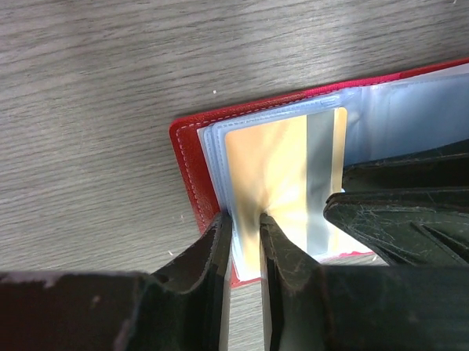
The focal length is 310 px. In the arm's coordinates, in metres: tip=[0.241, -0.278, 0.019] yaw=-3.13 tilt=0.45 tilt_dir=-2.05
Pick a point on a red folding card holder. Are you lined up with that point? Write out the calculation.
Red folding card holder: at (183, 129)
Spot straight below the gripper: (244, 221)
Offset right in the picture ≈ -0.024 m
Offset up in the picture ≈ 0.046 m
Picture right, in the arm's axes = (cos(yaw), sin(yaw)) = (cos(-3.13), sin(-3.13)) = (-1.000, -0.012)
Picture up, in the arm's axes = (-sin(yaw), cos(yaw)) = (0.012, -1.000)
Move = offset right × picture right + offset up × picture up = -0.024 × (-1.000, -0.012) + 0.046 × (0.012, -1.000) = (0.025, -0.046) m
Target = tip + move = (0.241, -0.278) + (0.025, -0.046) = (0.266, -0.324) m
Distance to move = √(0.025² + (-0.046)²) = 0.052 m
Lined up (within 0.02 m)? 0.052 ≥ 0.02, so no
